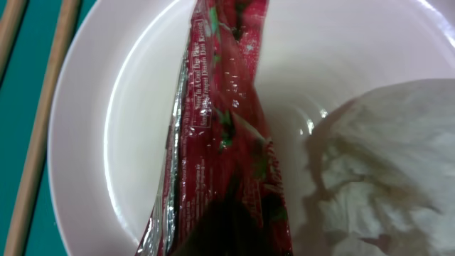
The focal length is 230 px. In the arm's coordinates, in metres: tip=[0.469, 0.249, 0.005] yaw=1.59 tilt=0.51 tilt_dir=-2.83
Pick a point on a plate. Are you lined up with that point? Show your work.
Plate: pixel (346, 47)
Spot straight below the gripper: (227, 207)
Error right in the picture ≈ 0.049 m
Error up in the picture ≈ 0.067 m
Picture right, in the arm's axes = (cos(yaw), sin(yaw)) = (cos(1.59), sin(1.59)) = (-0.019, 1.000)
Picture up, in the arm's axes = (-sin(yaw), cos(yaw)) = (-1.000, -0.019)
Move = error right × picture right + error up × picture up = 0.049 × (-0.019, 1.000) + 0.067 × (-1.000, -0.019) = (-0.068, 0.048) m
Target = tip + move = (0.469, 0.249) + (-0.068, 0.048) = (0.401, 0.297) m
Length of the move = √((-0.068)² + 0.048²) = 0.083 m
Lined up (within 0.02 m)? 0.083 ≥ 0.02, so no
